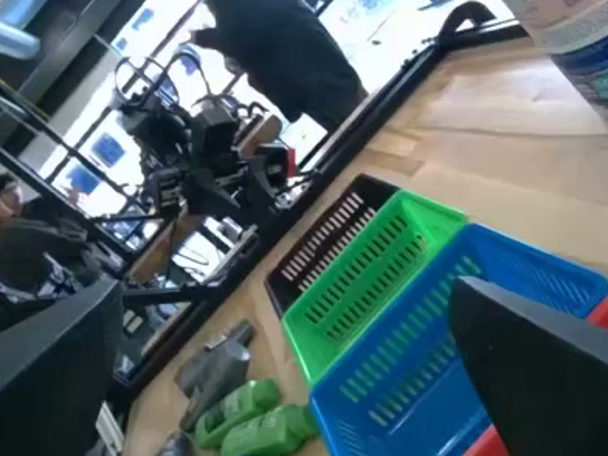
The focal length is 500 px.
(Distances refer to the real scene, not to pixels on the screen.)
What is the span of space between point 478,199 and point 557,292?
0.195 metres

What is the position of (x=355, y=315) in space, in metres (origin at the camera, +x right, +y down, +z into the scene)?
(0.043, 0.074, 0.438)

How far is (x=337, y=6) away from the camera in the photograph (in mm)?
3912

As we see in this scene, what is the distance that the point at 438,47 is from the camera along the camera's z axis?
31.33 inches

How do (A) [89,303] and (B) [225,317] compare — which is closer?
(A) [89,303]

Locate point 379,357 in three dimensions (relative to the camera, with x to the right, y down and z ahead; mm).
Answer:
(47, 82, 327)

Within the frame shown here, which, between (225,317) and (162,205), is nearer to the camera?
(162,205)

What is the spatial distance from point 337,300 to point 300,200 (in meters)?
0.366

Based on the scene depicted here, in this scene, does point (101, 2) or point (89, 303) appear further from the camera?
point (101, 2)

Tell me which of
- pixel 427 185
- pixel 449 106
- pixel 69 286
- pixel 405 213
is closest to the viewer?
pixel 405 213

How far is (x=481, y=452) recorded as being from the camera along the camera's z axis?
213 millimetres

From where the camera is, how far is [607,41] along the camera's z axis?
13.11 inches

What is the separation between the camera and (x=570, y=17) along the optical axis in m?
0.332

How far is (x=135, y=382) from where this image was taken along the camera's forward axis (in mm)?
814

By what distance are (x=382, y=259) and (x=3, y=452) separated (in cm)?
39.0

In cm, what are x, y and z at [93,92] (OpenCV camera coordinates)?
(-166.6, -107.8, 384.4)

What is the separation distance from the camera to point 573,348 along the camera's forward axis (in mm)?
80

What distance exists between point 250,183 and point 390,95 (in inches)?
11.72

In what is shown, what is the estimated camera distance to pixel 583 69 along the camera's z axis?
1.174 ft

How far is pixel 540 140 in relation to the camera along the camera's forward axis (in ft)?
1.459

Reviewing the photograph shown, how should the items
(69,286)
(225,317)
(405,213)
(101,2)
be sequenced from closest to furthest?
(405,213)
(225,317)
(69,286)
(101,2)

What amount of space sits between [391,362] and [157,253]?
171.9 centimetres

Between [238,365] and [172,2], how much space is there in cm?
392.9
